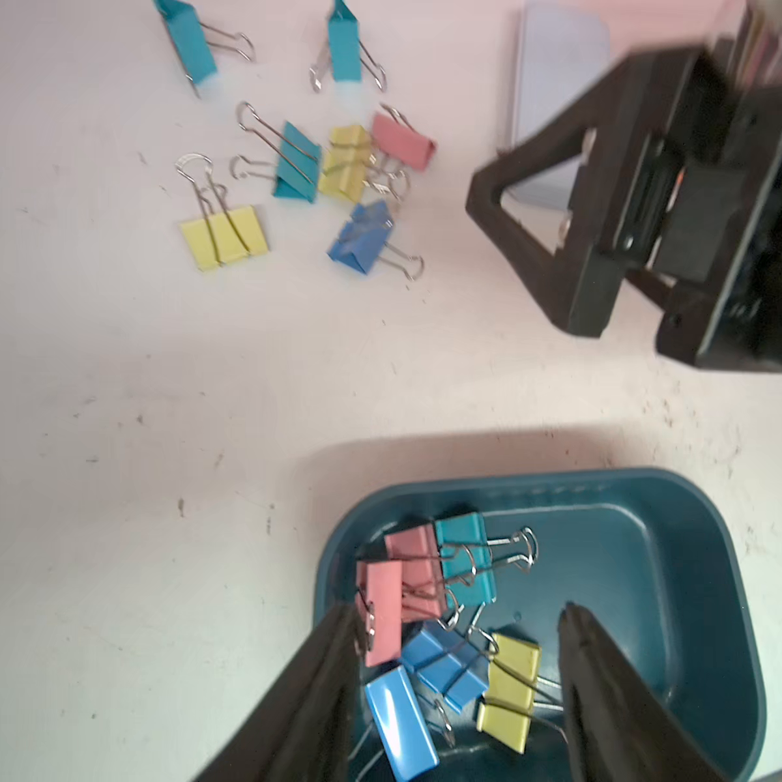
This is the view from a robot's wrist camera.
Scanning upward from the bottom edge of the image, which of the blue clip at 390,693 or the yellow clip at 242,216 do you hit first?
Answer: the blue clip
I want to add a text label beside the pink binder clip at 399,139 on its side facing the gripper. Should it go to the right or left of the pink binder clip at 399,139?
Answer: right
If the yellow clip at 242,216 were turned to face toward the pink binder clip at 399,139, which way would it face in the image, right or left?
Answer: right
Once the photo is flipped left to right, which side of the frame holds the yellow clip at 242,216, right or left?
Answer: right
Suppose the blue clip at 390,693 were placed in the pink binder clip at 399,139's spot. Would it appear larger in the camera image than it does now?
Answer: no
